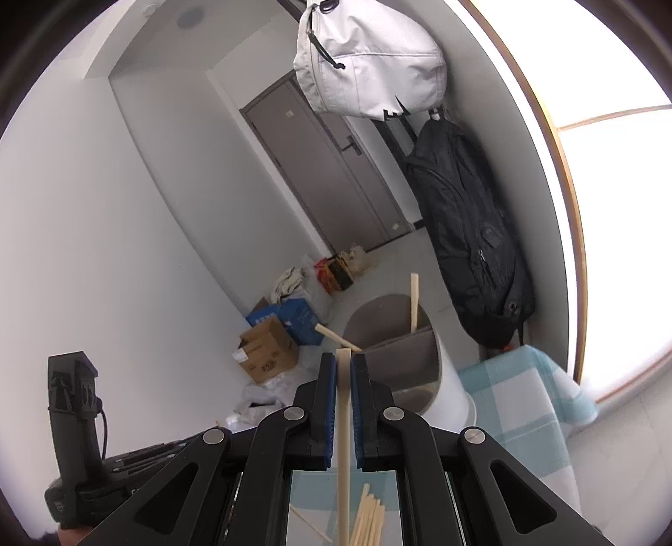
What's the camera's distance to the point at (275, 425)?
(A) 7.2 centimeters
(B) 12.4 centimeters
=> A
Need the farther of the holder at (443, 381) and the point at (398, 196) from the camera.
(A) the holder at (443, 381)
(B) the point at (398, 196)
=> B
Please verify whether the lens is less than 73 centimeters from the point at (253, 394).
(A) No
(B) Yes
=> A
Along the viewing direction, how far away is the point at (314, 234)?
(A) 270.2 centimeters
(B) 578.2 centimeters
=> A
